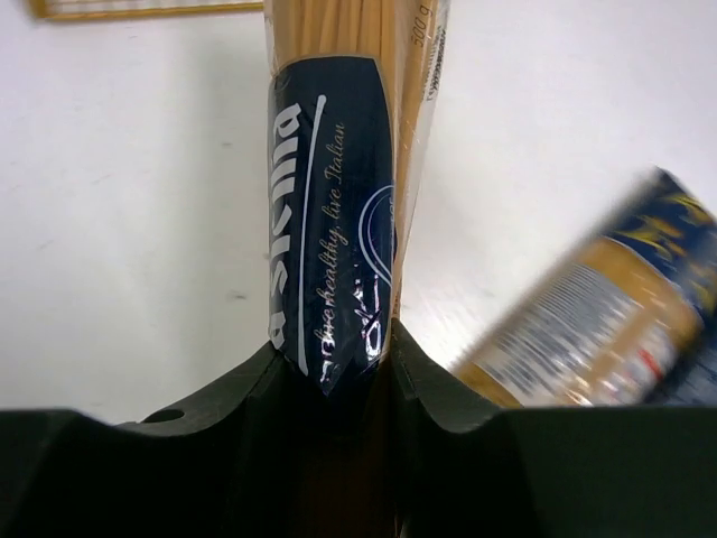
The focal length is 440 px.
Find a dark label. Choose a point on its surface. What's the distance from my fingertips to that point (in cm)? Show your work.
Where the fingertips would meet: at (345, 329), depth ≈ 14.9 cm
Dark label: at (329, 128), depth ≈ 12.1 cm
Forward = object depth − fingertip depth = 12.1 − 14.9 = -2.8 cm
Right of the fingertips ≈ -0.3 cm
Down from the fingertips ≈ -5.8 cm
Distance = √(forward² + right² + down²) = √((-2.8)² + (-0.3)² + (-5.8)²) = 6.4 cm
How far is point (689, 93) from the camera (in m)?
0.316
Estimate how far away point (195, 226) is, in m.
0.240
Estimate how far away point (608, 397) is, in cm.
22.7
